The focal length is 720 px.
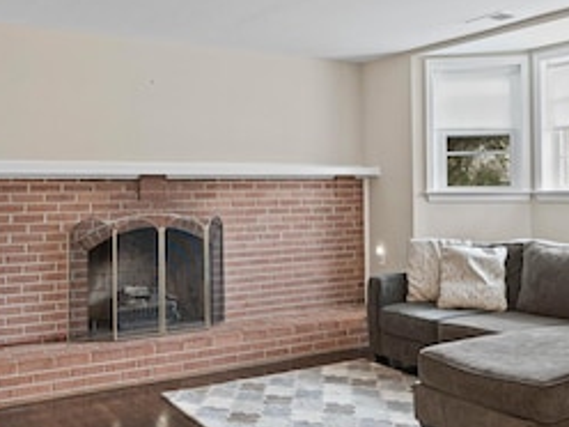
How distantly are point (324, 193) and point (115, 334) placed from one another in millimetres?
2005

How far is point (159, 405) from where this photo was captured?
4268mm

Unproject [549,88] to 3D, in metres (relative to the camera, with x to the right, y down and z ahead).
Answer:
(1.99, -0.94, 5.17)

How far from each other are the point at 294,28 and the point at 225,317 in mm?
2176

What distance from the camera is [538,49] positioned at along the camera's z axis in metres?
5.18

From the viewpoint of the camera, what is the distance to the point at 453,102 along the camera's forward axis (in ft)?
18.3

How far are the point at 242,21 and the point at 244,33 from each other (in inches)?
13.2

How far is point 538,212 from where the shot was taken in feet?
17.1

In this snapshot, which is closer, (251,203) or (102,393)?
(102,393)

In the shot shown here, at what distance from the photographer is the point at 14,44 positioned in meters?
4.93

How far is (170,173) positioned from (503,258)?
2.38 m

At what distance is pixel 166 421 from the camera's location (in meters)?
3.97

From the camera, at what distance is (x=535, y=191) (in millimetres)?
5174

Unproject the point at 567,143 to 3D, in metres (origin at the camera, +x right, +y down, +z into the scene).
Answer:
(2.10, -0.52, 5.09)

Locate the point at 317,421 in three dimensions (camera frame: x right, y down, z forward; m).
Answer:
(0.19, 1.09, 3.76)

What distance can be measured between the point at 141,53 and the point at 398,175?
2.15 metres

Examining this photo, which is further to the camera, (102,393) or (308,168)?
(308,168)

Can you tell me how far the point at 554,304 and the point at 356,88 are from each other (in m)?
2.69

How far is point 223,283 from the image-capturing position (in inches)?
216

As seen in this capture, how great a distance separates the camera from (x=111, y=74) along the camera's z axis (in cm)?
520
